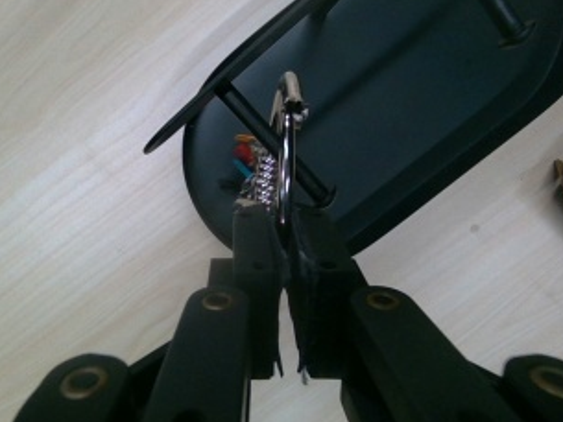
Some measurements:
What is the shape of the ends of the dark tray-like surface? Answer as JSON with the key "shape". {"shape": "rounded"}
Next, the distance between the tray seen at (421, 102) and the spot at pixel (292, 54). (Unit: meters) Answer in a sentence. distance from the tray seen at (421, 102) to the spot at pixel (292, 54) is roughly 0.096 m
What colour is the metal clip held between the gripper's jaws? Silver
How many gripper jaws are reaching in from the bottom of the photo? Two jaws
What's the distance from my viewpoint to the spot at pixel (364, 336)? (Unit: meters) Answer in a sentence. The z-distance from the camera to the spot at pixel (364, 336) is 0.066 m.
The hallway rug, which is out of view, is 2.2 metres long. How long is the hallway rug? The hallway rug is 2.2 metres long.
I want to know how far the spot at pixel (292, 54) is from the camera. (Unit: meters) Answer in a sentence. From the lens, the spot at pixel (292, 54) is about 0.273 m away.
